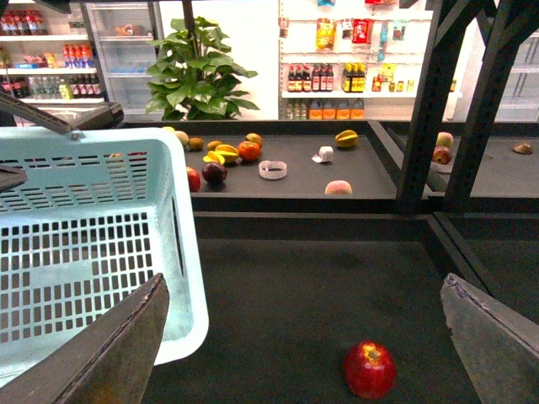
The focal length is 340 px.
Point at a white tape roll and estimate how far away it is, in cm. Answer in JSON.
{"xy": [271, 168], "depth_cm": 119.9}
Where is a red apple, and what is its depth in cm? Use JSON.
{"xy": [370, 369], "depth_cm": 48.2}
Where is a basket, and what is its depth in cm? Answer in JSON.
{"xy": [85, 228], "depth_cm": 53.5}
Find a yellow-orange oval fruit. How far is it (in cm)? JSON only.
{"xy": [226, 153], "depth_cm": 126.0}
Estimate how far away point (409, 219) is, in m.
0.82
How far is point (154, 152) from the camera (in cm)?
44.2
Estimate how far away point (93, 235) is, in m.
0.55
